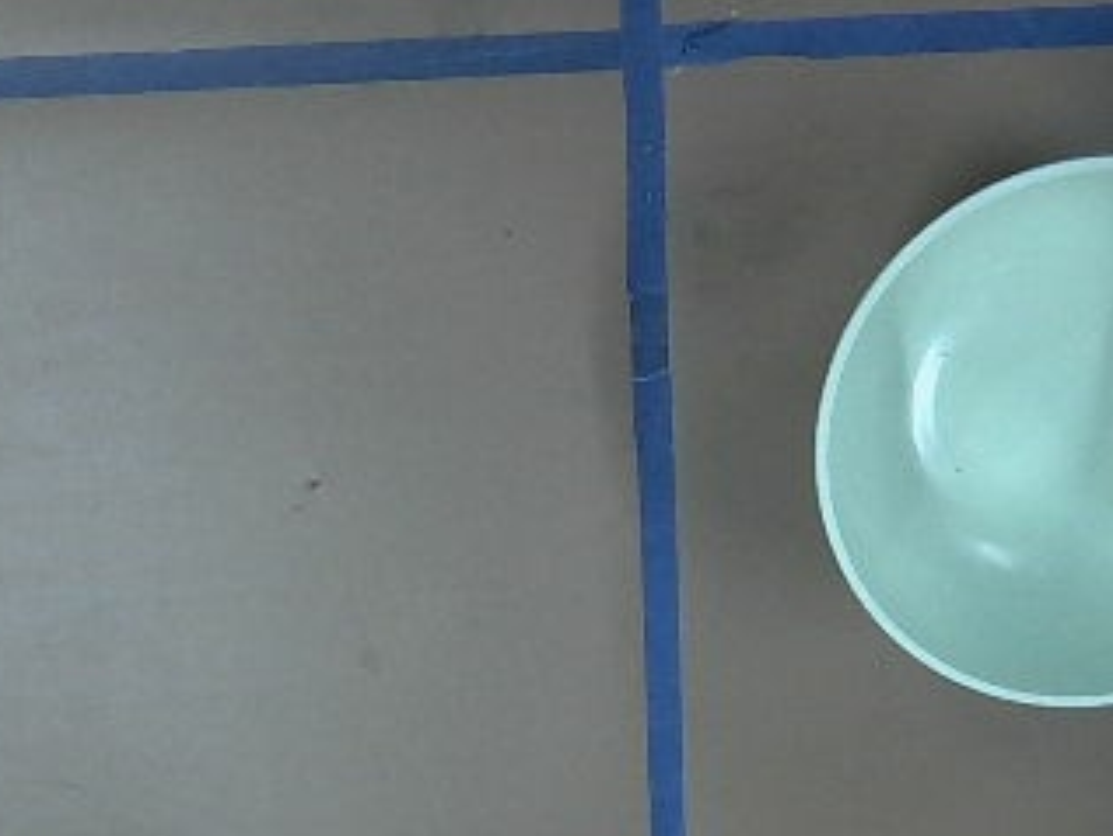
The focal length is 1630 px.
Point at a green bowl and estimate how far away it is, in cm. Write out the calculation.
Pixel: (1097, 424)
Endpoints: (1095, 159), (1095, 704)
Size in the image = 704 - 159 = 545 px
True size ≈ 13.3 cm
Distance = focal length × true size / size in the image = 1630 × 13.3 / 545 = 39.8 cm
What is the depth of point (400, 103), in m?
0.413
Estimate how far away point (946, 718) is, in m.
0.469
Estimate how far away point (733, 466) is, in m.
0.445
